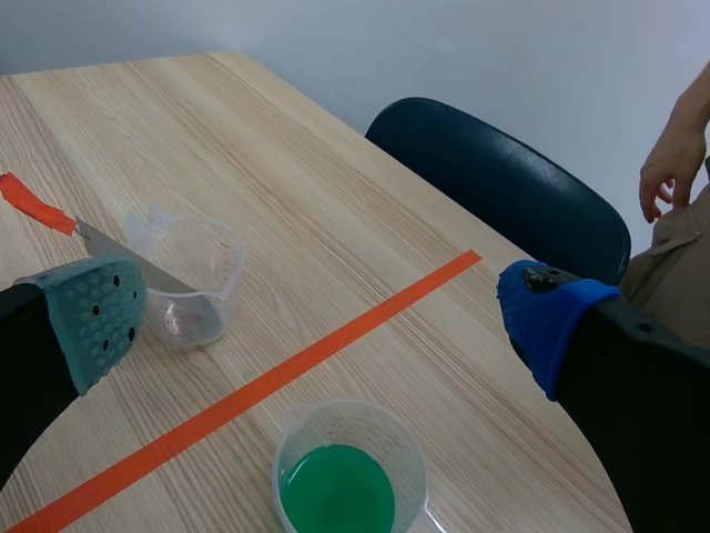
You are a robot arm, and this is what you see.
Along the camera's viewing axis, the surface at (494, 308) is 0.48 meters out.
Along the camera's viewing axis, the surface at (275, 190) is 0.57 meters out.
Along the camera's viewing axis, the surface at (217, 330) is 0.39 meters out.
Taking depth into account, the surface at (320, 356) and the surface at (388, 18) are 0.72 meters apart.
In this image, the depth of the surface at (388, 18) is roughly 0.84 meters.
